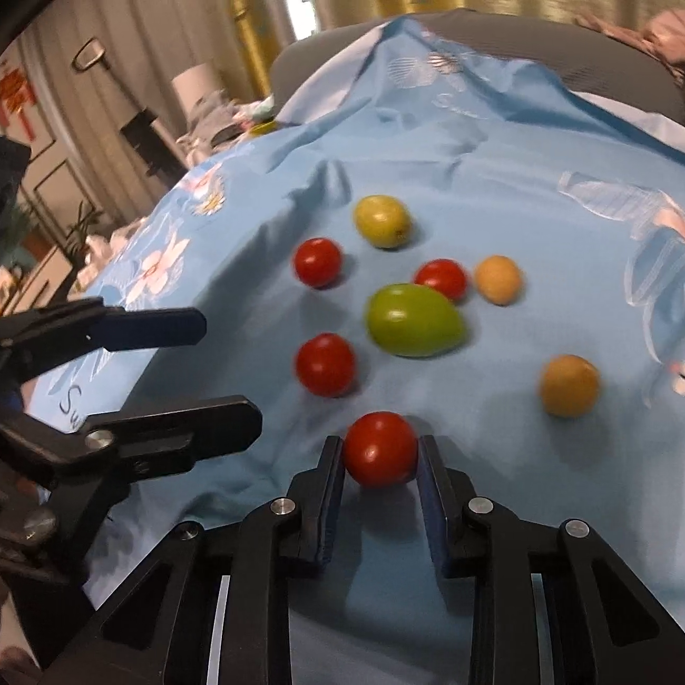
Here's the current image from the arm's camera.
- Could you tell me whether the red tomato near 380,446 would fit into a gap 45 millimetres wide? (yes/no)
- Yes
- Can you see whether the blue floral cloth near 623,232 or the red tomato near 380,446 is farther from the camera?
- The blue floral cloth
- To pick up the green tomato near 412,320, how wide is it across?
- 44 millimetres
- Distance of the green tomato near 412,320 from the lens?
- 138 millimetres
